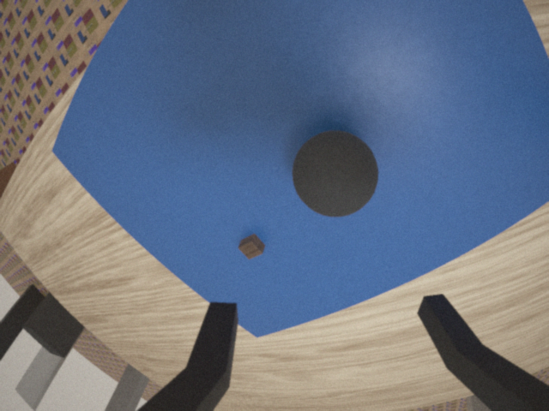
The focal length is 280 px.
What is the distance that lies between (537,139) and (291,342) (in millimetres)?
438

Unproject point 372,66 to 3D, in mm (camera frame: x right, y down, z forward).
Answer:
(76, -108, 191)

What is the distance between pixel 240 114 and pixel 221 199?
3.70 inches

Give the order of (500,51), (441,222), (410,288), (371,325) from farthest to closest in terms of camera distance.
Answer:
(371,325) > (410,288) > (441,222) > (500,51)

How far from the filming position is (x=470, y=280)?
28.7 cm

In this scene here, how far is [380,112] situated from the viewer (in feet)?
0.688

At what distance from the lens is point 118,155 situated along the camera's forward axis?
28.0cm

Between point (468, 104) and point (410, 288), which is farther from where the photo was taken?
point (410, 288)

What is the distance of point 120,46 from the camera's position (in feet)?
0.693

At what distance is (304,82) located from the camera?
0.685 feet

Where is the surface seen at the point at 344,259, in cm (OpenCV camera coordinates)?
(7.7, 6.0, 30.0)

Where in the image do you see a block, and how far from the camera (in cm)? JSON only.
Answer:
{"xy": [251, 247], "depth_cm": 29.2}

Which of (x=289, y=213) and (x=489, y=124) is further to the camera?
(x=289, y=213)

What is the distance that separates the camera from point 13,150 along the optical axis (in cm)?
115.1

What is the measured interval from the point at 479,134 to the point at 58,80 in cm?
138.9

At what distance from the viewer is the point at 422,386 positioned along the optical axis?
469 millimetres

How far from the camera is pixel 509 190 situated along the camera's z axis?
215 millimetres

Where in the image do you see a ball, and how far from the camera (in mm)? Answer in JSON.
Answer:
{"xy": [334, 174], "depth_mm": 179}

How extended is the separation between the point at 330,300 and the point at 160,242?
23.2cm
